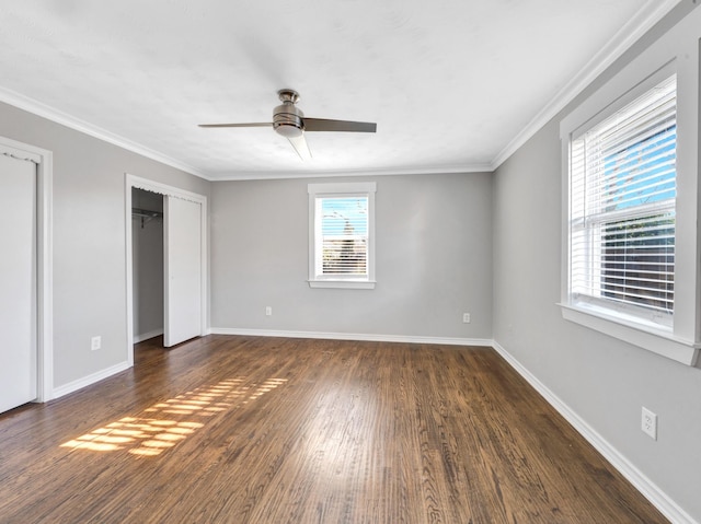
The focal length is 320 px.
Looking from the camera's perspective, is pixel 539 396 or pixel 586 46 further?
pixel 539 396

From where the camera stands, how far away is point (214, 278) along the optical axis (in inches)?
191

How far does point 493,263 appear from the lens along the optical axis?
4.23m

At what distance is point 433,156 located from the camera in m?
3.86

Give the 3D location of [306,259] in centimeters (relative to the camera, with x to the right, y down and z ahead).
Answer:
(-64, -3, 464)

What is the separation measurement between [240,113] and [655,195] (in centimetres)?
282

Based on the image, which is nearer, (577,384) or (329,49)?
(329,49)

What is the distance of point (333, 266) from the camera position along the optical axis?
4664 millimetres

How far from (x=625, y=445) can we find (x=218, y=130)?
382cm

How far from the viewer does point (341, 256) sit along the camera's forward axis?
4629 millimetres

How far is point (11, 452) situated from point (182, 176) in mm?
3252

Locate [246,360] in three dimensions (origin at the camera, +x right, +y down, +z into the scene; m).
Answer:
(-1.19, 1.13, 3.67)

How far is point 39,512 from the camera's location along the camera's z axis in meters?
1.49

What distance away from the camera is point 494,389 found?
2865 millimetres

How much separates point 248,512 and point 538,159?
3286 mm

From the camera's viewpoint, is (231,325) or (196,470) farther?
(231,325)

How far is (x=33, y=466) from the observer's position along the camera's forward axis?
5.97 ft

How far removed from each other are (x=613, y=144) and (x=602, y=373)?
139 centimetres

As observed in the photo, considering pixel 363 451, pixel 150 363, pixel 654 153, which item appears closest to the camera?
pixel 654 153

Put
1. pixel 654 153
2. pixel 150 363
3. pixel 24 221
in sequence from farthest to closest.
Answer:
pixel 150 363
pixel 24 221
pixel 654 153

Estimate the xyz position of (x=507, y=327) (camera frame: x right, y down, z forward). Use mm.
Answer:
(1821, 761, 3701)

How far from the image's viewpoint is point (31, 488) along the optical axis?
64.8 inches

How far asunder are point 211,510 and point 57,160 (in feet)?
9.86
